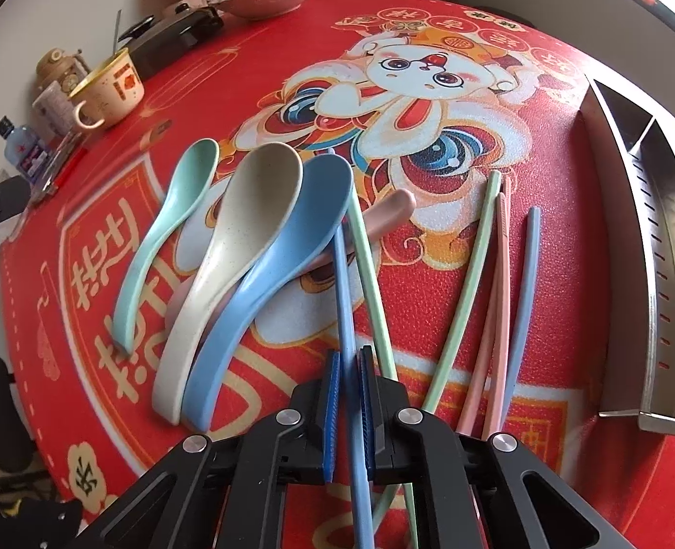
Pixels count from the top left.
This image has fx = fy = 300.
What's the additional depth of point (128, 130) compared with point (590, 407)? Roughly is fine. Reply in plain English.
Estimated 17 centimetres.
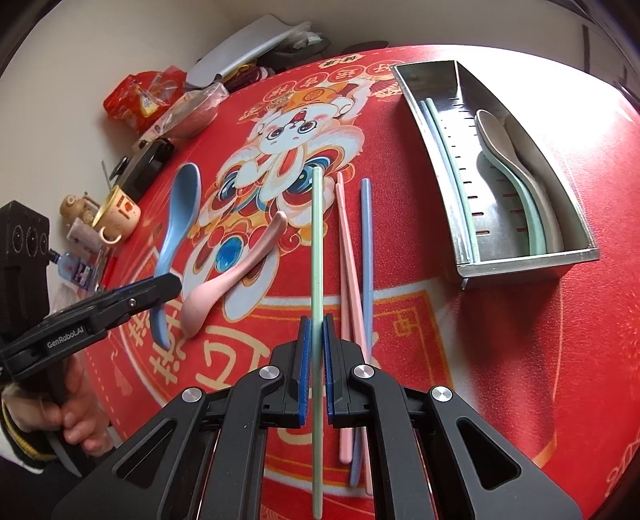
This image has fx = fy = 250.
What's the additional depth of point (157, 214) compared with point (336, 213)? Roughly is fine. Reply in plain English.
Estimated 17 centimetres.
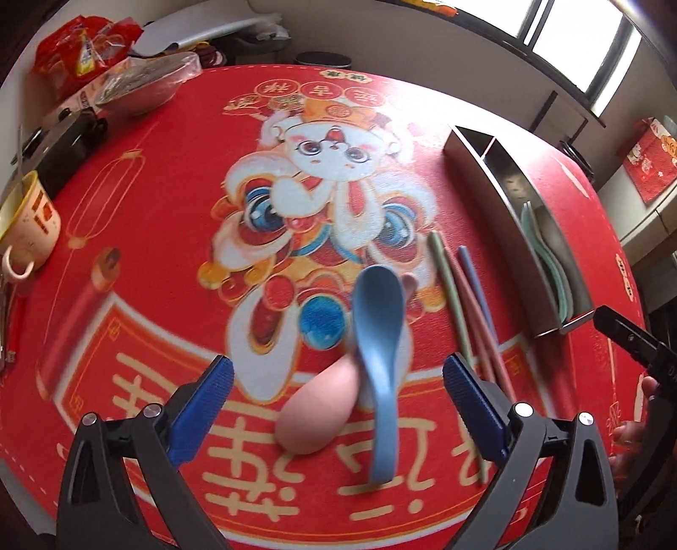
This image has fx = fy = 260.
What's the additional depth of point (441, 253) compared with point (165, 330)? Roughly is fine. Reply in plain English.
Estimated 5 centimetres.
